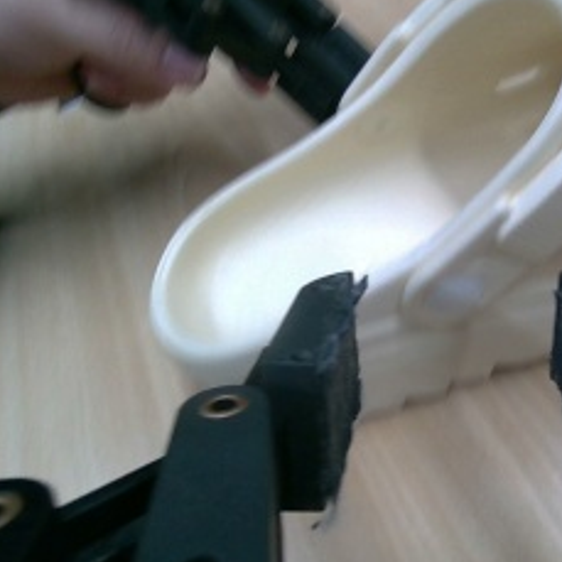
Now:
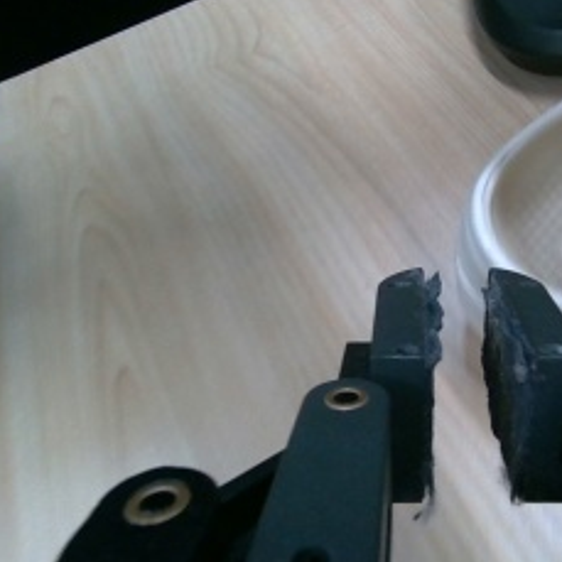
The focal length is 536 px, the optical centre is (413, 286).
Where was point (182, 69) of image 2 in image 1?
hidden
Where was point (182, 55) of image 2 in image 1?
hidden
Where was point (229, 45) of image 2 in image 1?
hidden
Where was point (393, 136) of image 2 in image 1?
hidden
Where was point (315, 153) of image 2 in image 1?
hidden
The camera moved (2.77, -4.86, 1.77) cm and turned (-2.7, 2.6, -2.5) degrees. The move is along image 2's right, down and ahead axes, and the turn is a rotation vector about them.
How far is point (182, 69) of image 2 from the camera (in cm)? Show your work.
In image 1: hidden, so can't triangulate
Estimated depth ≈ 32.0 cm
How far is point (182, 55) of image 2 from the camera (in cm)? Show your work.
In image 1: hidden, so can't triangulate
Estimated depth ≈ 32.9 cm
